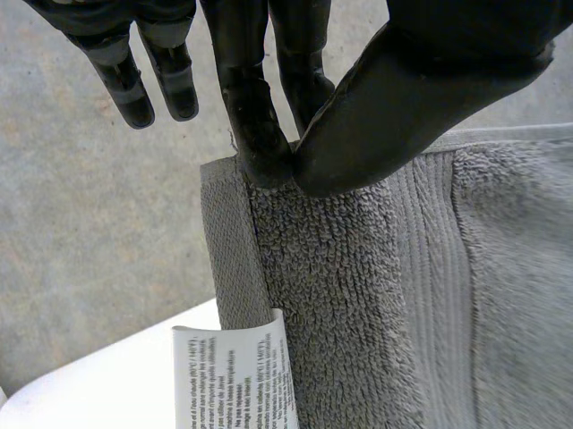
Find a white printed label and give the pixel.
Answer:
(236, 374)

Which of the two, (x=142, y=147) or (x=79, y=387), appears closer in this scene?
(x=79, y=387)

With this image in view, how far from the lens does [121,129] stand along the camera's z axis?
627 mm

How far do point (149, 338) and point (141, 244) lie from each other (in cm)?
17.0

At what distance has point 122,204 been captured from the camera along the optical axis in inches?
25.07

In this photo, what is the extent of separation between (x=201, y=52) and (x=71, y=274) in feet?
1.555

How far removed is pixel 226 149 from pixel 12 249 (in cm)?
40.7

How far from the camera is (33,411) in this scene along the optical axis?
1.619 ft

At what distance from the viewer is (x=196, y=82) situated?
666 millimetres

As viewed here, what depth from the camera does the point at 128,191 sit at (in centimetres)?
63.9

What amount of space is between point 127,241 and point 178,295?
141 mm

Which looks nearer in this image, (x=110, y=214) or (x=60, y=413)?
(x=60, y=413)

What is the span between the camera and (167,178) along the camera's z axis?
0.662 meters

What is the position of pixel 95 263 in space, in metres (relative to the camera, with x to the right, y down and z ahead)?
(-0.346, 0.083, 0.629)

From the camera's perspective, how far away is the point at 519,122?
983mm

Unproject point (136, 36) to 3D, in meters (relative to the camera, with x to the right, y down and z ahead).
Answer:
(-0.270, -0.326, 0.624)

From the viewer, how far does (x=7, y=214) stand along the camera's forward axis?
576 mm

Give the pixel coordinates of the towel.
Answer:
(376, 304)

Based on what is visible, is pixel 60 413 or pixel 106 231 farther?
pixel 106 231
